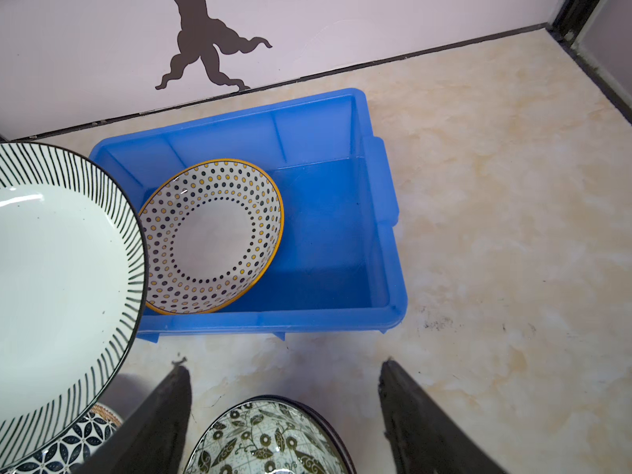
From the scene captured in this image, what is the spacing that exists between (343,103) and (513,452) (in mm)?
330

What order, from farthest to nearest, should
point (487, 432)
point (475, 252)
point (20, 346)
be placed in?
point (475, 252), point (487, 432), point (20, 346)

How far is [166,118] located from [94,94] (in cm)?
17.6

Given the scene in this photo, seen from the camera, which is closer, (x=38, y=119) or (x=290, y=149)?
(x=290, y=149)

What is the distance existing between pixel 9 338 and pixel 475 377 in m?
0.379

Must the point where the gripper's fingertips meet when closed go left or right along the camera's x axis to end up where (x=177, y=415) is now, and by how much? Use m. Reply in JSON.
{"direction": "left", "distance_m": 0.030}

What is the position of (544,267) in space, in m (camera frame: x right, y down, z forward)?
(0.220, 0.027, 0.291)

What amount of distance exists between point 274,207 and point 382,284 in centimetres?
16.4

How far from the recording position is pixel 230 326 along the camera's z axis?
0.199m

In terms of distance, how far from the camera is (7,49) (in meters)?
0.415

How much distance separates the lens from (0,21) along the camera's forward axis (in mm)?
382

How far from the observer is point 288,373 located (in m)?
0.271

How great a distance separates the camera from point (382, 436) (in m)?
0.244

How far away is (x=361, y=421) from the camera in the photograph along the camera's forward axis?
25.0cm

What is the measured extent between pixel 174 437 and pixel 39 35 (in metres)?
0.690

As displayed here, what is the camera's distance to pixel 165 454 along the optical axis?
0.243 feet

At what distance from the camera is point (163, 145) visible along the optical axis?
1.091 ft

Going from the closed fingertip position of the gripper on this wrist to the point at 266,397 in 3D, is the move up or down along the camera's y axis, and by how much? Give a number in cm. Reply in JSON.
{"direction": "down", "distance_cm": 5.7}

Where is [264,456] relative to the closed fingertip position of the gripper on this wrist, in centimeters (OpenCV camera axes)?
(-2.7, 11.0, 11.0)

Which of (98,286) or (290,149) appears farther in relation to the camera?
(290,149)

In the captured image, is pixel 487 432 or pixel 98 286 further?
pixel 487 432

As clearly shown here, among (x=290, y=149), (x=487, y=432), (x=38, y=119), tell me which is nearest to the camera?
(x=487, y=432)

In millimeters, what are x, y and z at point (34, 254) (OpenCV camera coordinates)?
(-230, 14, 190)

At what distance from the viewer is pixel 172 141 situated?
329 millimetres

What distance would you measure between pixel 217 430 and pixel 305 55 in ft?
1.793

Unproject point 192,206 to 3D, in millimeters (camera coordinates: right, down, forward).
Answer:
(-179, -42, 363)

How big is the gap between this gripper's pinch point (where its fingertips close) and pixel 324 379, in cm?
19.0
